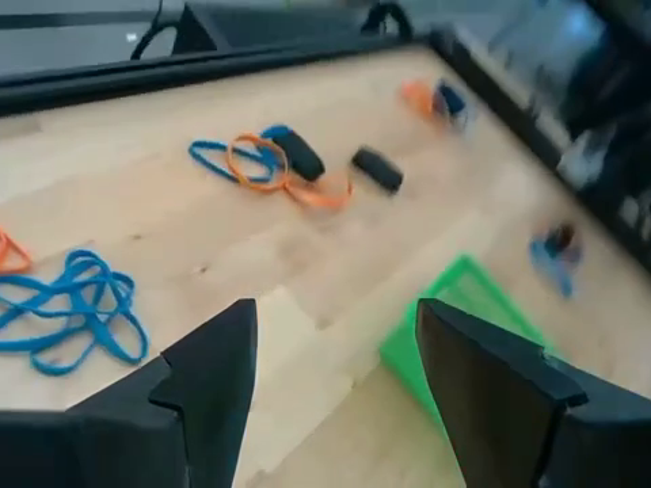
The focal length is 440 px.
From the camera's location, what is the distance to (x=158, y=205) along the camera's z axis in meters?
0.313

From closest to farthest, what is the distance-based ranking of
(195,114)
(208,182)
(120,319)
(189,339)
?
(189,339) < (120,319) < (208,182) < (195,114)

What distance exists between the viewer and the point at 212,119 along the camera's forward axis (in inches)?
15.07

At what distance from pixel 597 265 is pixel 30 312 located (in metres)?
0.609

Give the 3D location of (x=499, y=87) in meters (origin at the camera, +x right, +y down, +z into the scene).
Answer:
(0.266, -0.240, 0.692)

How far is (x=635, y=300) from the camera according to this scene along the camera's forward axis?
22.45 inches

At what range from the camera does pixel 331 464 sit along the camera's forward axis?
0.910ft

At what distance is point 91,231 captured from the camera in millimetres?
279

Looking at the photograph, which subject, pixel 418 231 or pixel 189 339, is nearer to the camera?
pixel 189 339

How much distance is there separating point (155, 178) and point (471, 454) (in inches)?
11.82

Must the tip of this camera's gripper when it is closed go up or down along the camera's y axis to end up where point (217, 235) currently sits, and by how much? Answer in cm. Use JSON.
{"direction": "up", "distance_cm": 2.7}

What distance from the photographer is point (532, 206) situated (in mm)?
570

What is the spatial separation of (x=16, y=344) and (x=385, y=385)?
0.240 meters

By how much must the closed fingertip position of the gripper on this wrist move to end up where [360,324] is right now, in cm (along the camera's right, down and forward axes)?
(2.4, 4.3, 23.6)

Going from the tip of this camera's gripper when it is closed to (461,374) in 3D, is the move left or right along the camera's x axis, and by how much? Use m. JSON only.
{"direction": "right", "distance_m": 0.023}

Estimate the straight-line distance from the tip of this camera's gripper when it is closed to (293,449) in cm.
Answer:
19.5

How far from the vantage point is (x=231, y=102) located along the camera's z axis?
0.406 meters

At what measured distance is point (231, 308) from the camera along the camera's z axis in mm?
98

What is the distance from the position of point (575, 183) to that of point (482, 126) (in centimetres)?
17.3

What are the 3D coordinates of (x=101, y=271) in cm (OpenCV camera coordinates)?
(-13.9, 1.7, 26.2)

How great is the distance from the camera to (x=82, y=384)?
0.232 metres

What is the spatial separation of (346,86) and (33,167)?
1.134 feet

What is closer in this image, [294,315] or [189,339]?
[189,339]

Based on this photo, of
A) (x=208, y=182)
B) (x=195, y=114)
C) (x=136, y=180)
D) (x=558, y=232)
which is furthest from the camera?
(x=558, y=232)

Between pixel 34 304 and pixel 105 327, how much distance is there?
0.040 meters

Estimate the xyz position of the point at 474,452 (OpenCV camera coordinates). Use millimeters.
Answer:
(27, 38, 82)

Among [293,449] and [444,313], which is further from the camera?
[293,449]
